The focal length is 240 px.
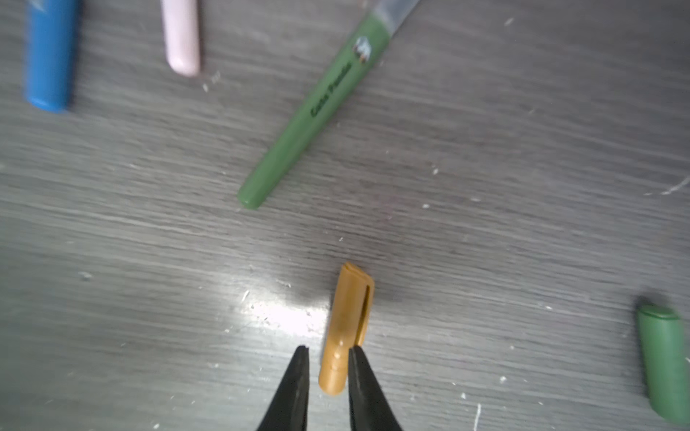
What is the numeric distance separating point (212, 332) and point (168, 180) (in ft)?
0.230

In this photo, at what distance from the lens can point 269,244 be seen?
110 mm

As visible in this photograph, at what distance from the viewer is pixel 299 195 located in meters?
0.106

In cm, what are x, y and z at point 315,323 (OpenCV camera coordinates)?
(-1.5, 4.9, 11.8)

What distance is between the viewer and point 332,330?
108 mm

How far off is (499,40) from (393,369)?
0.143 meters

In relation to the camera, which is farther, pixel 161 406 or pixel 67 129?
pixel 161 406

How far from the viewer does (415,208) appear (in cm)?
10.9

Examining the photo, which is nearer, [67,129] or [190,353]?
[67,129]

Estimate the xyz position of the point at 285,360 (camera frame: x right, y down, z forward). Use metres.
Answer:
(-0.030, 0.068, 0.121)

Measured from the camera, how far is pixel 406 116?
0.102 metres

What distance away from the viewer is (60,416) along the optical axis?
12.3cm

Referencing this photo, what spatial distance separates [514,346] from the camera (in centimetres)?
12.4

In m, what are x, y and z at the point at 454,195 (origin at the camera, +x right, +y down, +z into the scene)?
(0.047, -0.008, 0.109)

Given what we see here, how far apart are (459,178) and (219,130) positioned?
0.103 m

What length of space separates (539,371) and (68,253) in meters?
0.234

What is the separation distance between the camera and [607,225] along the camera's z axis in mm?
114

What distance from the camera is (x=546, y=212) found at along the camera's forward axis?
112mm

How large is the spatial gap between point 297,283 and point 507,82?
0.390 feet

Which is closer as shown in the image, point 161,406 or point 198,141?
point 198,141

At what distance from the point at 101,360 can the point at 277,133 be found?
5.52 inches
